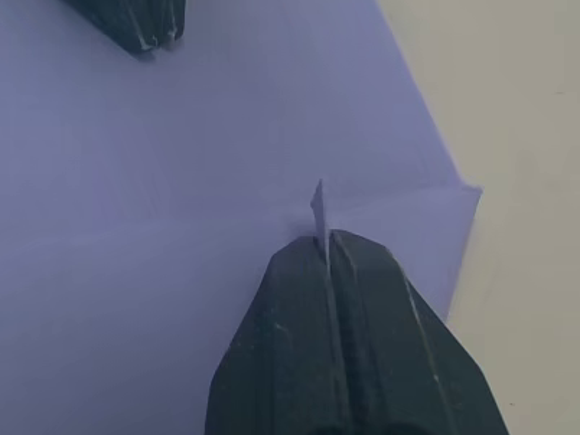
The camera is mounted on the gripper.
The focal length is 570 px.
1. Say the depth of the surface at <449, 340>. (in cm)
~7.0 cm
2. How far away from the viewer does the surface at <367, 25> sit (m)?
~0.147 m
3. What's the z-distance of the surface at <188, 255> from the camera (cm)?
~9.5 cm
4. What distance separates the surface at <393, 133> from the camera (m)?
~0.133 m
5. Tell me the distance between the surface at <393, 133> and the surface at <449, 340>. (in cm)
~7.2 cm
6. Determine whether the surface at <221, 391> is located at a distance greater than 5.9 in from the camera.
nope
